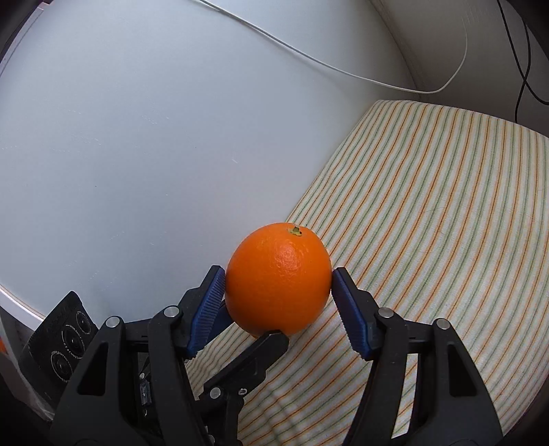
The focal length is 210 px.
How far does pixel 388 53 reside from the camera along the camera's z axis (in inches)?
10.73

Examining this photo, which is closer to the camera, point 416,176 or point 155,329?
point 155,329

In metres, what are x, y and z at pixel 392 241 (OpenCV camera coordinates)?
(0.119, 0.025, 0.191)

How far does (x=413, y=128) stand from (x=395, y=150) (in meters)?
0.051

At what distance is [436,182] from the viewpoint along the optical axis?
18.2 centimetres

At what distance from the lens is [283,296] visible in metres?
0.098

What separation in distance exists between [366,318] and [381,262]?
13.7cm

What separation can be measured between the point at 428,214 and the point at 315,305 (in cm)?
16.1

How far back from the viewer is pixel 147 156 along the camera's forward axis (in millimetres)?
201

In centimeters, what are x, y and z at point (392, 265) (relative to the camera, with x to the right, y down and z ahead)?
(11.3, 4.7, 18.0)

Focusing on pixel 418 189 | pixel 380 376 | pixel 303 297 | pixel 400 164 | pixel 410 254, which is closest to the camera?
pixel 380 376

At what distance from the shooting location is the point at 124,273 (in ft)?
0.753

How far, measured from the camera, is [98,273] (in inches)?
8.26

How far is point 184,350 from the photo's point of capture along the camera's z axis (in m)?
0.056

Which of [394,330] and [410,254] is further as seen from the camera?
[410,254]

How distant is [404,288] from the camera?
6.31 inches

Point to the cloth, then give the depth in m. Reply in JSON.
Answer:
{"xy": [429, 223], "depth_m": 0.172}

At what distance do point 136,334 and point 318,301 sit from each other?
0.091 metres
